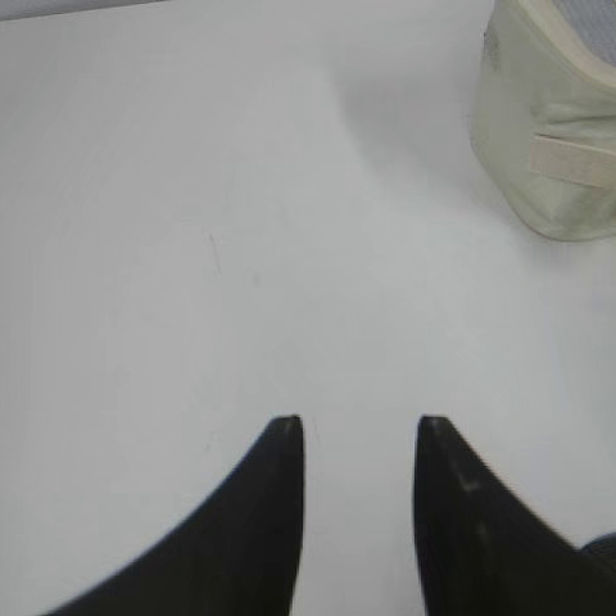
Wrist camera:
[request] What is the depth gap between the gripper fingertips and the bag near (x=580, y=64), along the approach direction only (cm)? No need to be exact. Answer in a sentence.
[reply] The axial distance from the jaws to the bag near (x=580, y=64) is 25 centimeters.
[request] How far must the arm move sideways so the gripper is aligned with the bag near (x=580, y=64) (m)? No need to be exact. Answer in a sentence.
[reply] The off-center distance of the bag near (x=580, y=64) from the gripper centerline is 0.12 meters right.
